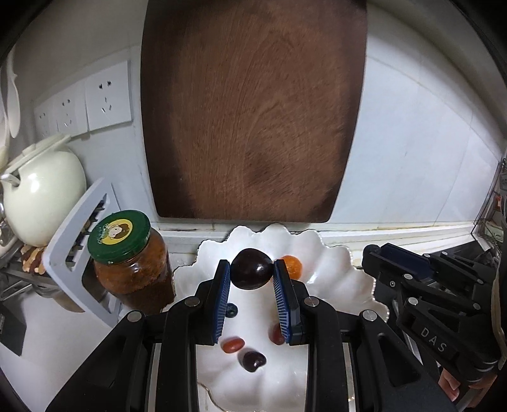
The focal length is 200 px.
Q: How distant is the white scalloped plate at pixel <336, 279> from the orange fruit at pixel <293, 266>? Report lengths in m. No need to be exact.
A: 0.08 metres
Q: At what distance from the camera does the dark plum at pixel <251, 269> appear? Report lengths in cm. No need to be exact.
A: 12 centimetres
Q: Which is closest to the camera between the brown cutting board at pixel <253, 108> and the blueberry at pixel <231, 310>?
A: the brown cutting board
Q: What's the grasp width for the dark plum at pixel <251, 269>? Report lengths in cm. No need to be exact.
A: 3 centimetres
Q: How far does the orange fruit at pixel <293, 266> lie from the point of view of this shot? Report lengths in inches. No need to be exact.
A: 11 inches
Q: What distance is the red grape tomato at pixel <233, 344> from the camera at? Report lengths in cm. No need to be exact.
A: 20 centimetres
